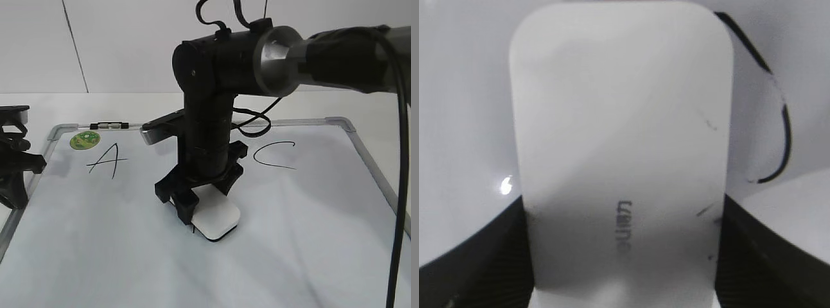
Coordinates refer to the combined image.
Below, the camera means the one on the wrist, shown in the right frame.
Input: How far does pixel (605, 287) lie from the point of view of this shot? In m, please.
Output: 0.104
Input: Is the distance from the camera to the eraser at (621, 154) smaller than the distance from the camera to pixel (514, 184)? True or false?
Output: True
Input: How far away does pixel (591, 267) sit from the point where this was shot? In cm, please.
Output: 10.2
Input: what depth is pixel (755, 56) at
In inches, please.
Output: 4.6
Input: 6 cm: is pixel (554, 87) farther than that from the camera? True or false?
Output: True
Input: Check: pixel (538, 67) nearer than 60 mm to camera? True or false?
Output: False
